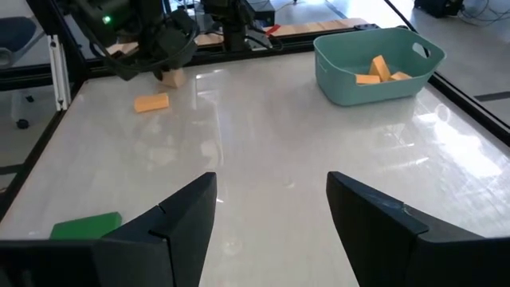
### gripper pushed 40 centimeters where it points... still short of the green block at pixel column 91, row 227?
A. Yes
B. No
B.

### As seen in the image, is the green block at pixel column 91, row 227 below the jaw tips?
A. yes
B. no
A.

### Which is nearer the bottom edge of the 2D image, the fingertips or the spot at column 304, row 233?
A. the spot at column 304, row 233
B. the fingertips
A.

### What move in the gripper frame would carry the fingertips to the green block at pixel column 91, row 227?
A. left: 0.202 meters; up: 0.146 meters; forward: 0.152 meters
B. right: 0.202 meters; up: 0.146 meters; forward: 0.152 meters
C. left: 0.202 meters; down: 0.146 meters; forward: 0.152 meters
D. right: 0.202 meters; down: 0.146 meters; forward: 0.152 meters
C.

